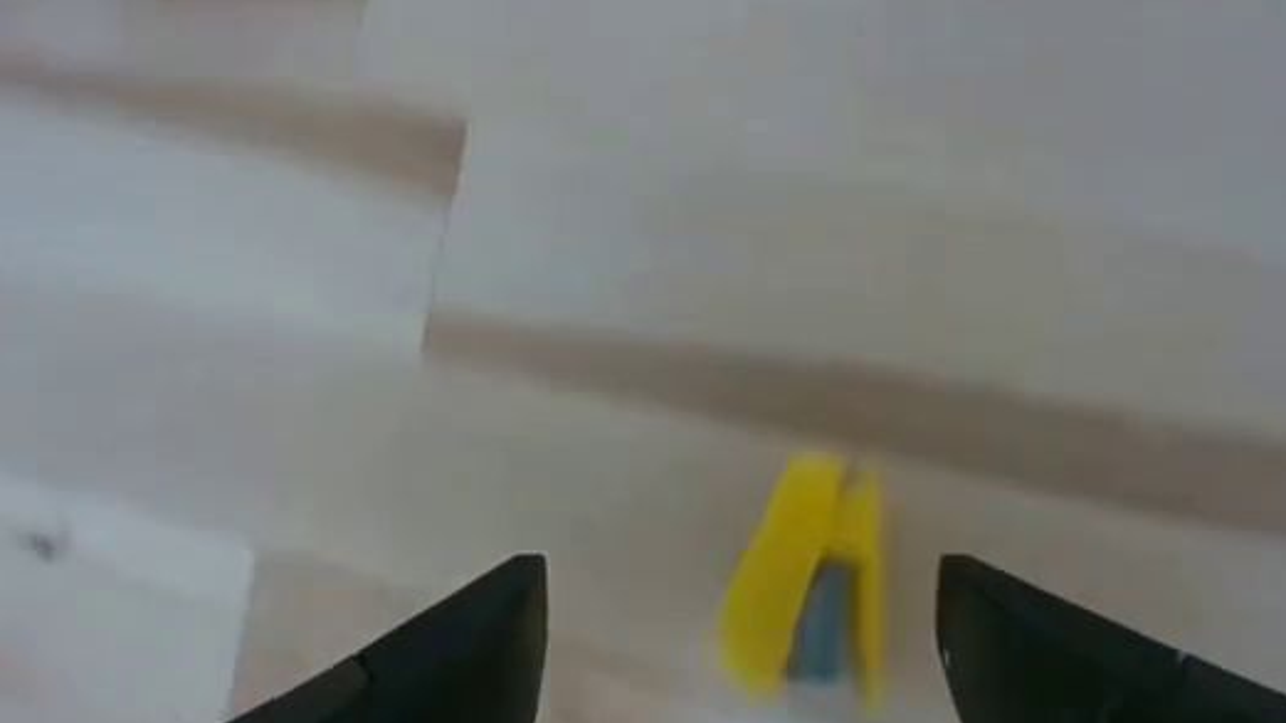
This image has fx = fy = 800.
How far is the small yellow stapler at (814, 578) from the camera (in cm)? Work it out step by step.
Real size ≈ 2.4 cm
Edge pixels: (731, 578), (884, 578)
Apparent size = 884 - 731 = 153 px
Distance from the camera = focal length * real size / apparent size = 800 * 2.4 / 153 = 12.5 cm
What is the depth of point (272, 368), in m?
0.158
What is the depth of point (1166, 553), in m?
0.129
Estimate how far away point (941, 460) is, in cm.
13.5
